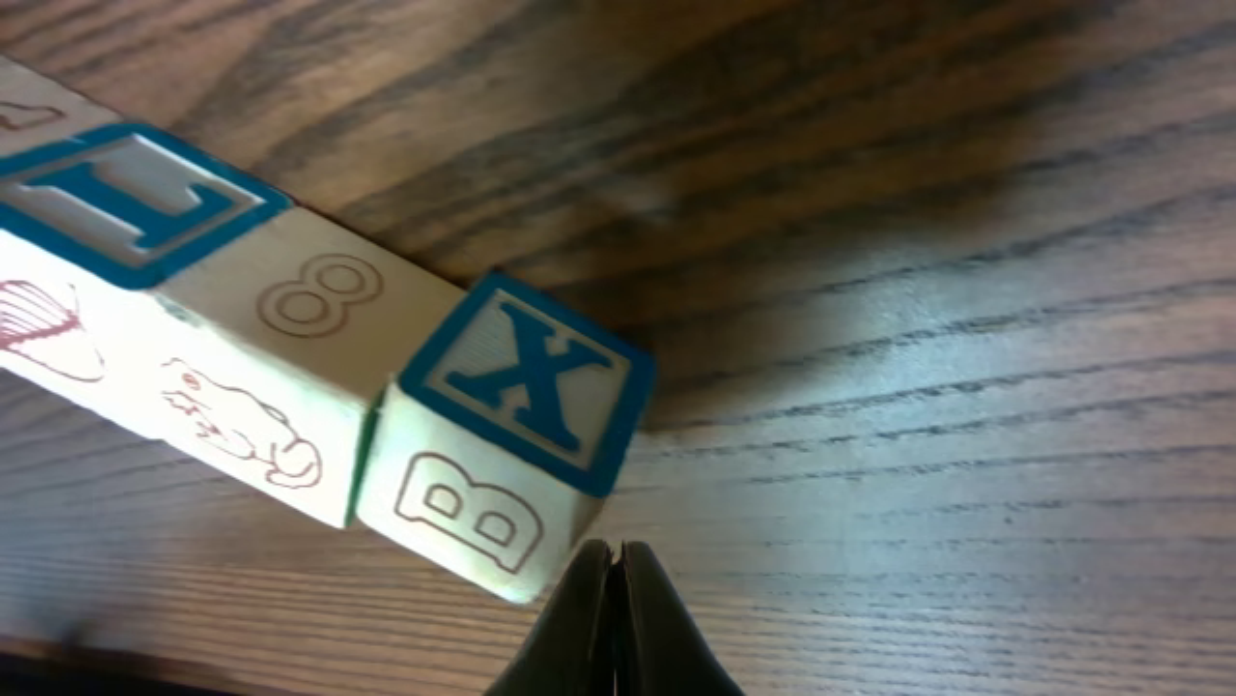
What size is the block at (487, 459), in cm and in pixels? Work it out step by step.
Real size ≈ 4.0 cm
Opposite edges: (433, 559), (569, 312)
Size in pixels = √((569 − 433)² + (559 − 312)²) = 282 px
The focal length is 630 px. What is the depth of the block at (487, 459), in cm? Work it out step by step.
Distance from the camera = focal length × real size ÷ size in pixels = 630 × 4.0 ÷ 282 = 8.9 cm
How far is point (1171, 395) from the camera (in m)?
0.08
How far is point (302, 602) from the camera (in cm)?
18.4
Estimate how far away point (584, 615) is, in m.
0.07
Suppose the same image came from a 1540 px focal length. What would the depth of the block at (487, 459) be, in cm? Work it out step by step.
Distance from the camera = focal length × real size ÷ size in pixels = 1540 × 4.0 ÷ 282 = 21.8 cm
